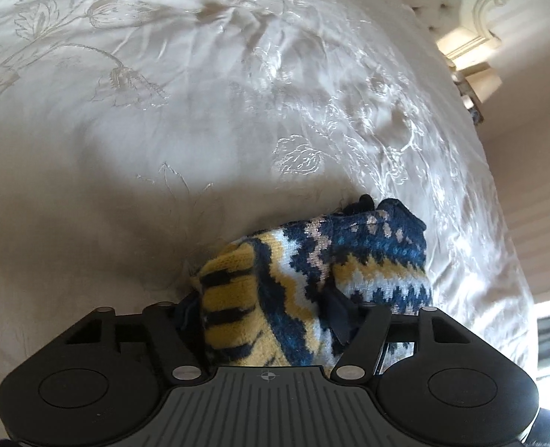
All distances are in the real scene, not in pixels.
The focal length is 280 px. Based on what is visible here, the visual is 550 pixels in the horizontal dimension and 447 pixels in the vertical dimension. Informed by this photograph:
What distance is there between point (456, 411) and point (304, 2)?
1.349ft

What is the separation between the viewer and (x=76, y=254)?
90mm

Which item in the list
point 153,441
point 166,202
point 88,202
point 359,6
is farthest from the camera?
point 359,6

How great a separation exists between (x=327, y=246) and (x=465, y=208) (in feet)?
1.503

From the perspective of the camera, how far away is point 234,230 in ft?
0.460

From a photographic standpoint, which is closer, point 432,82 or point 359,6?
point 359,6

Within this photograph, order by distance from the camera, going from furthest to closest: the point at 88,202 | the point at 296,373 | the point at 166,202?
the point at 166,202
the point at 88,202
the point at 296,373

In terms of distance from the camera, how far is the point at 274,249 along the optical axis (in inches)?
4.87

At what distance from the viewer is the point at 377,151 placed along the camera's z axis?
264 millimetres

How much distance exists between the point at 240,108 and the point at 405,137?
25.1 cm

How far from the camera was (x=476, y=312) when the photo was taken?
35.2 cm

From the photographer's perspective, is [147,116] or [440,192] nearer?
[147,116]

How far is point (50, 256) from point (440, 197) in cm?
43.7

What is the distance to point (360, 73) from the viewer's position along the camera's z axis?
0.292m

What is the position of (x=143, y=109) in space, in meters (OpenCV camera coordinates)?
(-0.067, -0.058, 0.122)

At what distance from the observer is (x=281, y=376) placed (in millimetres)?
61

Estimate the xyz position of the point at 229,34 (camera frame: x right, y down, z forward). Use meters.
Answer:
(-0.035, -0.150, 0.179)

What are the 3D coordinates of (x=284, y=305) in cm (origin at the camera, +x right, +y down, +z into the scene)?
(0.5, 3.7, 12.2)

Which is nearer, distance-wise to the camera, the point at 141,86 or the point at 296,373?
the point at 296,373

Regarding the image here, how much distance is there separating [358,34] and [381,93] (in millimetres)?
156

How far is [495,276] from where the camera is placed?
470 millimetres

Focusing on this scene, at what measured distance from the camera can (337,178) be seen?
0.206 meters

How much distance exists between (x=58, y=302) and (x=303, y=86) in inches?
8.99
